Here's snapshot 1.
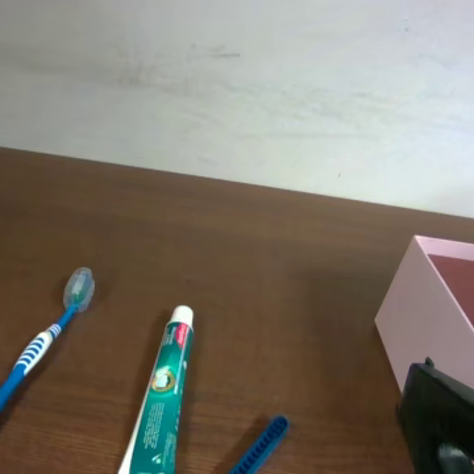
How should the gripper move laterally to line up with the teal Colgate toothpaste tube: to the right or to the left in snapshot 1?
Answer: Left
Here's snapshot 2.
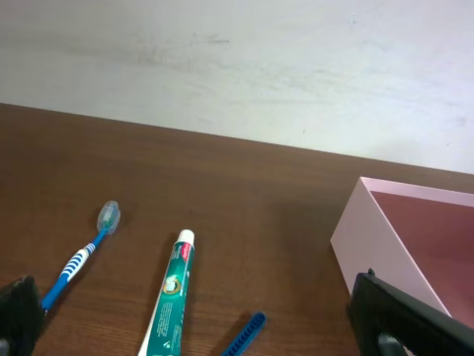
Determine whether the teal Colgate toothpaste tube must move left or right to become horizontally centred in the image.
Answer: Right
